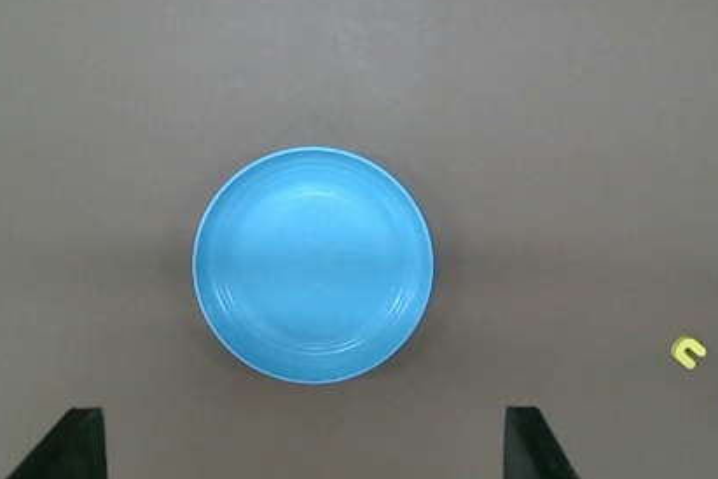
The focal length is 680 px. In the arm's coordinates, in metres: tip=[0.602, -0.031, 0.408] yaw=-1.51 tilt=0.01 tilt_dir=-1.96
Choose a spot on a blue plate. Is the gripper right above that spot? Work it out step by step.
Blue plate: pixel (315, 252)
Going straight down, the gripper lands at: (333, 194)
Gap right in the picture ≈ -0.017 m
Gap up in the picture ≈ -0.049 m
Picture right, in the arm's axes = (cos(yaw), sin(yaw)) = (cos(-1.51), sin(-1.51)) = (0.061, -0.998)
Picture up, in the arm's axes = (-sin(yaw), cos(yaw)) = (0.998, 0.061)
Move = gap right × picture right + gap up × picture up = -0.017 × (0.061, -0.998) + (-0.049) × (0.998, 0.061) = (-0.050, 0.014) m
Target = tip + move = (0.602, -0.031) + (-0.050, 0.014) = (0.552, -0.017) m
Distance to move = √((-0.050)² + 0.014²) = 0.052 m
Lined up (within 0.02 m)? 0.052 ≥ 0.02, so no
